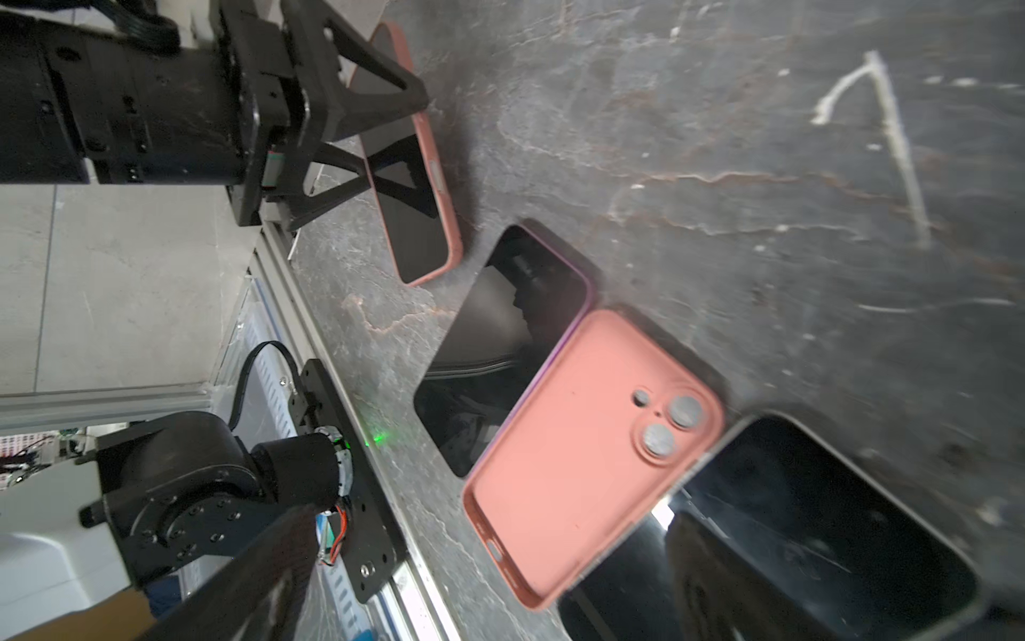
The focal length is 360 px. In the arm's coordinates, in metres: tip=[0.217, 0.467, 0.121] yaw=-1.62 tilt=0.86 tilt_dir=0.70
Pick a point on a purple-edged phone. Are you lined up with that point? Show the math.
Purple-edged phone: pixel (528, 299)
Spot straight below the gripper: (616, 451)
Gap right in the picture ≈ -0.044 m
Gap up in the picture ≈ 0.075 m
Picture right, in the arm's axes = (cos(yaw), sin(yaw)) = (cos(-1.62), sin(-1.62)) = (-0.049, -0.999)
Picture up, in the arm's axes = (-sin(yaw), cos(yaw)) = (0.999, -0.049)
Move = gap right * picture right + gap up * picture up = -0.044 * (-0.049, -0.999) + 0.075 * (0.999, -0.049) = (0.077, 0.040) m
New position = tip + move = (0.217, 0.467) + (0.077, 0.040) = (0.294, 0.507) m
Distance to move = sqrt(0.077^2 + 0.040^2) = 0.087 m
Lined up (within 0.02 m)? 0.087 >= 0.02, so no
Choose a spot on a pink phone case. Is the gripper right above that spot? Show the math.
Pink phone case: pixel (567, 479)
Spot straight below the gripper: (616, 451)
Gap right in the picture ≈ -0.027 m
Gap up in the picture ≈ -0.016 m
Picture right, in the arm's axes = (cos(yaw), sin(yaw)) = (cos(-1.62), sin(-1.62)) = (-0.049, -0.999)
Picture up, in the arm's axes = (-sin(yaw), cos(yaw)) = (0.999, -0.049)
Move = gap right * picture right + gap up * picture up = -0.027 * (-0.049, -0.999) + (-0.016) * (0.999, -0.049) = (-0.015, 0.028) m
New position = tip + move = (0.217, 0.467) + (-0.015, 0.028) = (0.202, 0.495) m
Distance to move = sqrt((-0.015)^2 + 0.028^2) = 0.032 m
Lined up (within 0.02 m)? 0.032 >= 0.02, so no
